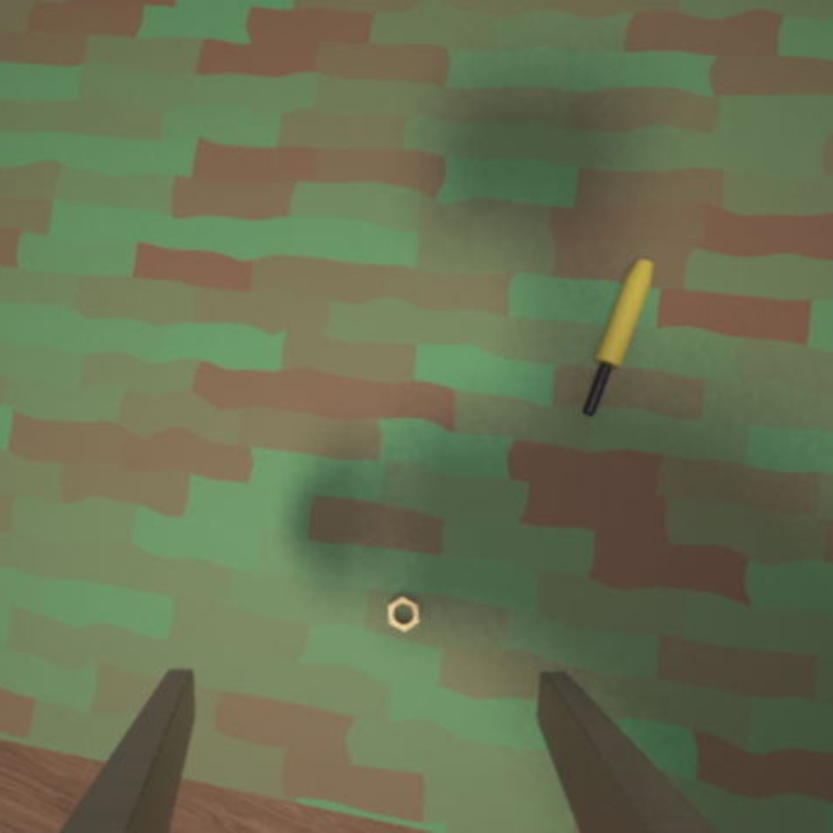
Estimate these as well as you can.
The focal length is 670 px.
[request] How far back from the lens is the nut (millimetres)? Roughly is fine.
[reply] about 224 mm
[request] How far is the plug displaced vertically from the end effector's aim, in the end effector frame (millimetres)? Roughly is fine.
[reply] up by 67 mm
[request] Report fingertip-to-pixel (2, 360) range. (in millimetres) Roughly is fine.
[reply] about 194 mm
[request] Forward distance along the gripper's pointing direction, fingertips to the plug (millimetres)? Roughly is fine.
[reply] about 95 mm
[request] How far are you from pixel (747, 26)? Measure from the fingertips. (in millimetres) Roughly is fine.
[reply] about 256 mm
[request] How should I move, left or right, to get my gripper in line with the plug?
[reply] right
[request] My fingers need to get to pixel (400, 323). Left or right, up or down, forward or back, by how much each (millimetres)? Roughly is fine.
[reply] right by 18 mm, up by 67 mm, forward by 115 mm
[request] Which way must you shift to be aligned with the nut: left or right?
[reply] right
